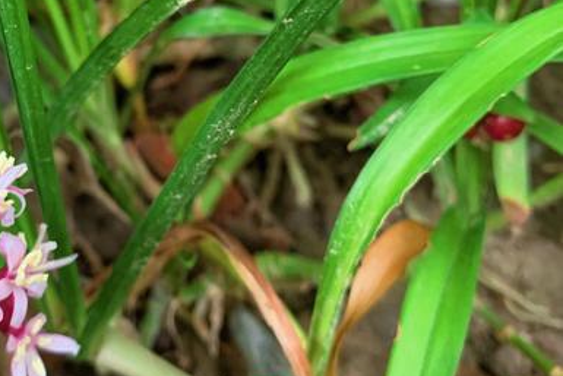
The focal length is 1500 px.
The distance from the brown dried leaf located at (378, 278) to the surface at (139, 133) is 8.1cm.
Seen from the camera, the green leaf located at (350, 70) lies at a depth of 28.6cm.
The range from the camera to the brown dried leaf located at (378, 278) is 29.3cm.
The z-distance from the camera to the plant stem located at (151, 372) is 30.8cm.
